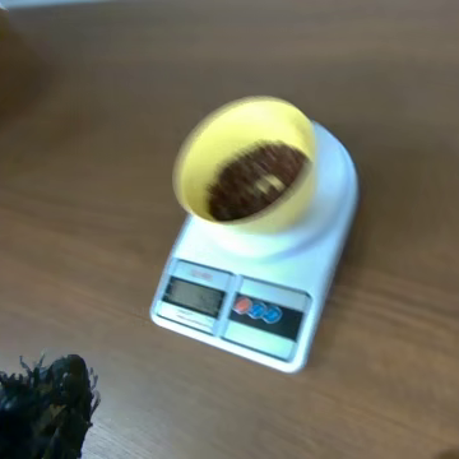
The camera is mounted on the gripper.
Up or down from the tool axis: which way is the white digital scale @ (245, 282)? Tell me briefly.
Move the gripper down.
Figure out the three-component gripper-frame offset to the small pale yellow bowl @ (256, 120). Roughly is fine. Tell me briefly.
Head 3 centimeters left, 1 centimeter up and 30 centimeters forward.
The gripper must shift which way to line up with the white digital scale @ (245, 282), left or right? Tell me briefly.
Hmm, left.
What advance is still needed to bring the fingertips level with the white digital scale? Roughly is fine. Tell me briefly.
Looks like 23 centimeters.
